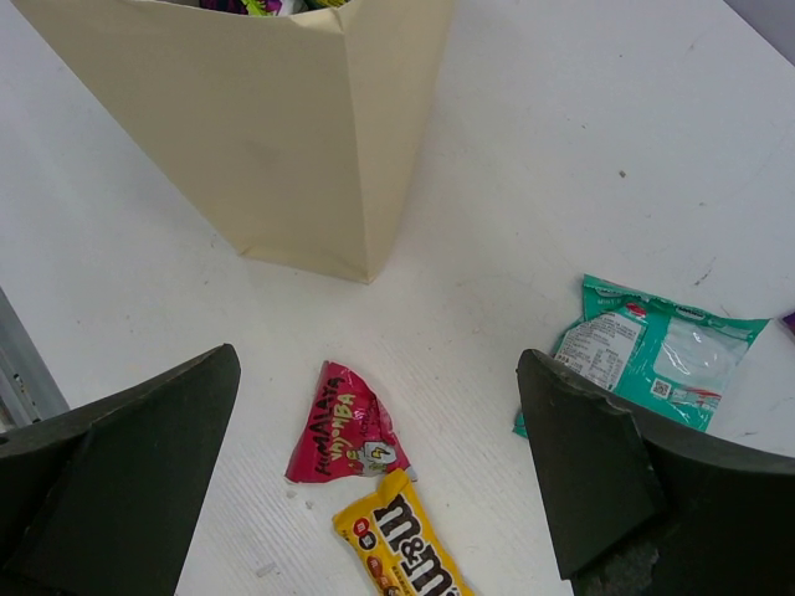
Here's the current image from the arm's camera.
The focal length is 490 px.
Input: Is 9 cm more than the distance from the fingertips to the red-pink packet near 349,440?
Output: No.
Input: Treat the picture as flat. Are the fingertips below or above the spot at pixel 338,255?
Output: In the picture, the fingertips are below the spot at pixel 338,255.
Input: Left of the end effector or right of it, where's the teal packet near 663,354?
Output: From what I can see, right.
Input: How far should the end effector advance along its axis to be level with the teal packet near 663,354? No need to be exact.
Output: 12 cm along the approach axis.
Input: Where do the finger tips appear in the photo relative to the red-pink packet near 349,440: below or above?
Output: The finger tips appear above the red-pink packet near 349,440 in the photo.
